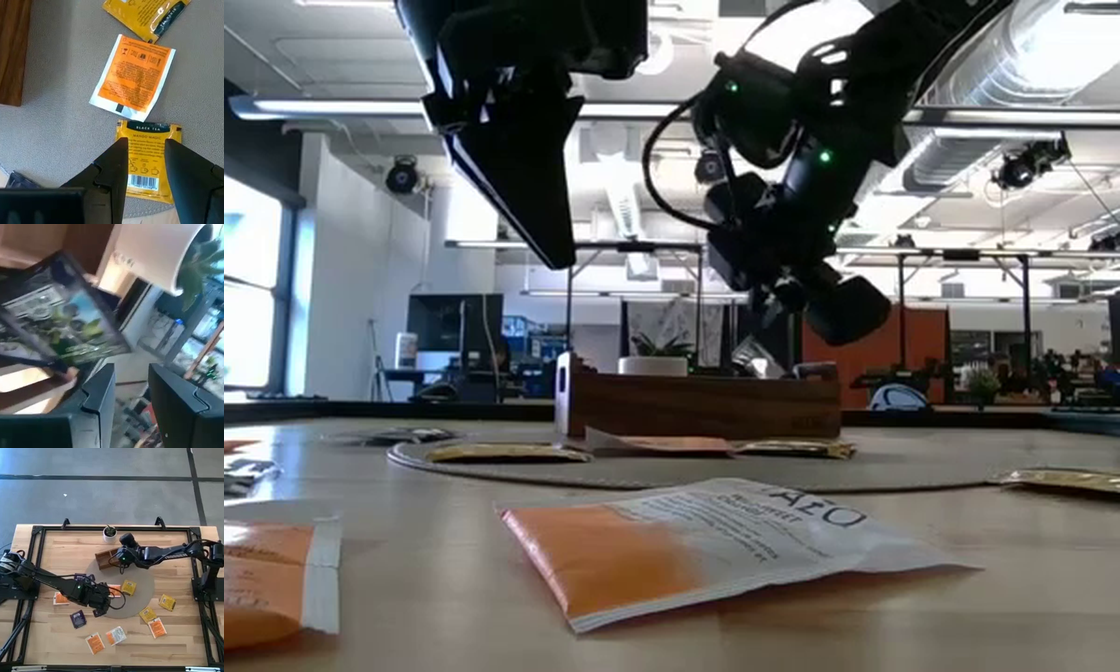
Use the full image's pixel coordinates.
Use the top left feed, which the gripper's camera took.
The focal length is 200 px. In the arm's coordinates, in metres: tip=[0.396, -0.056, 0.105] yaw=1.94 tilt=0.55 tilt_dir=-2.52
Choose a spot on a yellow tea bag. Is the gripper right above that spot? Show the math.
Yellow tea bag: at (147, 163)
Spot straight below the gripper: (156, 150)
Error right in the picture ≈ -0.009 m
Error up in the picture ≈ -0.013 m
Picture right, in the arm's axes = (cos(yaw), sin(yaw)) = (cos(1.94), sin(1.94)) = (-0.361, 0.933)
Picture up, in the arm's axes = (-sin(yaw), cos(yaw)) = (-0.933, -0.361)
Move = error right * picture right + error up * picture up = -0.009 * (-0.361, 0.933) + (-0.013) * (-0.933, -0.361) = (0.015, -0.004) m
New position = tip + move = (0.396, -0.056) + (0.015, -0.004) = (0.411, -0.060) m
Distance to move = sqrt(0.015^2 + (-0.004)^2) = 0.016 m
Lined up (within 0.02 m)? 0.016 < 0.02, so yes
